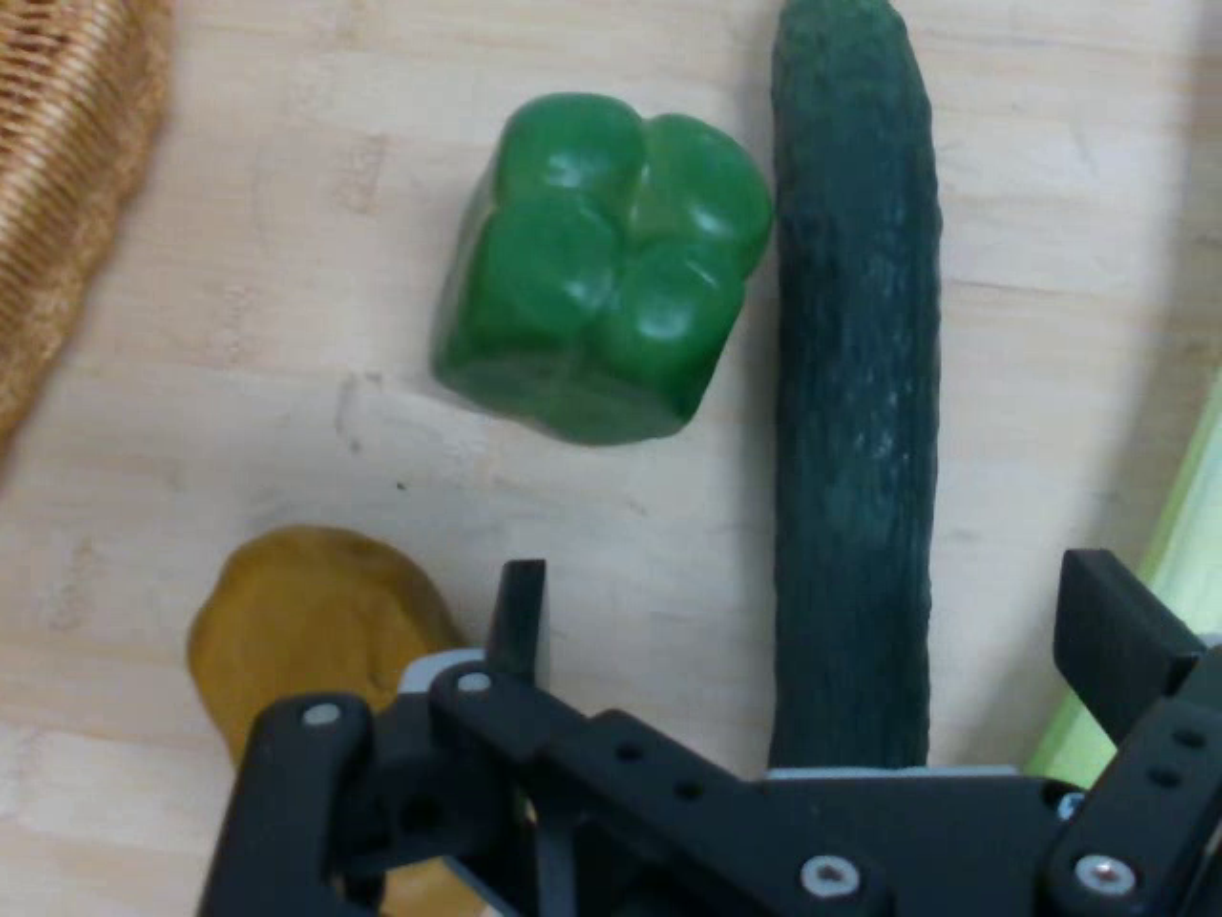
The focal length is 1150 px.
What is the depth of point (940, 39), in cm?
32.5
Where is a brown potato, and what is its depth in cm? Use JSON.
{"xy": [317, 621], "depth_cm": 23.7}
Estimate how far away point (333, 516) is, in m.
0.30
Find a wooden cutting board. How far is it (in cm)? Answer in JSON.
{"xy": [249, 327], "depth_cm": 31.2}
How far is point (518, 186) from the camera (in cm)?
23.0
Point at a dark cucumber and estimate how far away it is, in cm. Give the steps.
Position in the image: (854, 373)
Edge pixels: (777, 383), (937, 384)
Size in pixels = √((937 − 777)² + (384 − 383)²) = 160 px
True size ≈ 3.6 cm
Distance from the camera = focal length × true size / size in pixels = 1150 × 3.6 / 160 = 25.9 cm
